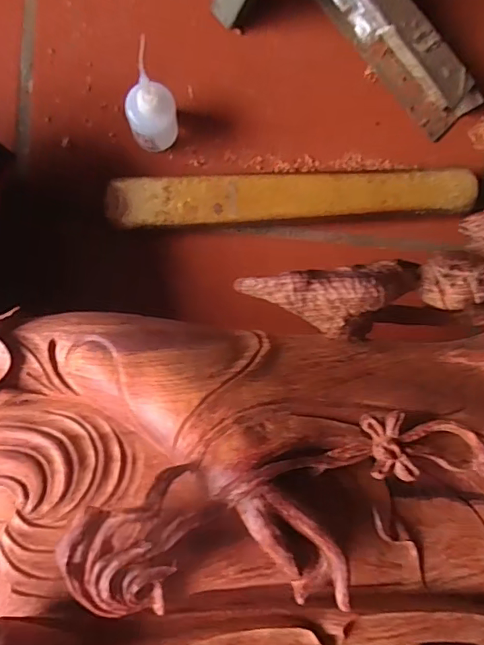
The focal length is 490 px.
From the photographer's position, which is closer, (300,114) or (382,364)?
(382,364)

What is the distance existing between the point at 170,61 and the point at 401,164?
0.213 m

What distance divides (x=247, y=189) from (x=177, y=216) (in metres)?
0.060

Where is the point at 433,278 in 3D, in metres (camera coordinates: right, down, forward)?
(0.084, -0.019, 0.215)

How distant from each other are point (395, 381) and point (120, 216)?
0.269m

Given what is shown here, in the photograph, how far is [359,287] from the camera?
198mm

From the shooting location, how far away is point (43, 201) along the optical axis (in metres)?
0.398

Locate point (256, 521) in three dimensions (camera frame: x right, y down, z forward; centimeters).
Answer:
(0.5, 6.2, 15.1)

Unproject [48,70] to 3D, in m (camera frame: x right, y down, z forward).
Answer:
(-0.154, -0.201, 0.402)

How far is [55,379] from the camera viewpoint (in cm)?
18.4

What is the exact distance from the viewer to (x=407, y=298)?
9.30 inches

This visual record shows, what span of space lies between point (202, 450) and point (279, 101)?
1.153 ft

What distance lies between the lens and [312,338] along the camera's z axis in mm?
216

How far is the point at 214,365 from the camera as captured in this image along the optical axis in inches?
7.01

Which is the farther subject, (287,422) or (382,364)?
(382,364)

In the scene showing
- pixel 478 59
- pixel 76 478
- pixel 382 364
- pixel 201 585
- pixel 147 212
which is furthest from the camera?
pixel 478 59

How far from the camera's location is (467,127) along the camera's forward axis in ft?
1.422

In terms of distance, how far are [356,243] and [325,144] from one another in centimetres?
8.9

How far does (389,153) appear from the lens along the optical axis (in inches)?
17.02

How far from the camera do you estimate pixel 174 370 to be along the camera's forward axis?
17.2 cm

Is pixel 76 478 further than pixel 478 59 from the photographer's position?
No

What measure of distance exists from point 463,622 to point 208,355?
156 mm

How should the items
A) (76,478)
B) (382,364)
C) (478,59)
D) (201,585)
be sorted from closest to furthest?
(201,585)
(76,478)
(382,364)
(478,59)
